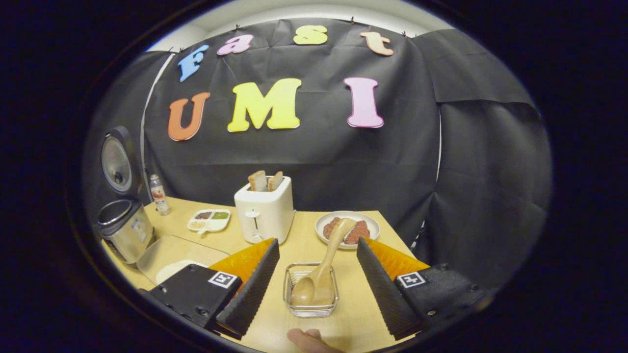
closest to cam between the surface at (323, 211) and the surface at (314, 240)? Tell me briefly.
Answer: The surface at (314, 240), it seems.
Now find how far the surface at (323, 211) is from the surface at (230, 130). Tell me briefly.
Answer: ~62.9 cm
What's the distance to the surface at (335, 186) from the camera position? Tell me briefly.
Answer: 70.2 cm or so.
From where this photo was taken, how far away is the surface at (230, 130)? Tell me briefly.
Answer: Looks like 64.2 cm.
how far is the surface at (314, 240) from the surface at (336, 171) in real life
Tell me briefly.
Answer: Estimated: 37.4 cm.
What distance is the surface at (326, 87) from the camera at? Tell me briefly.
Answer: The surface at (326, 87) sits about 63.1 cm away.
Calculate the distance from the surface at (238, 122) to the surface at (335, 186). Tell me briefly.
Answer: roughly 57.7 cm
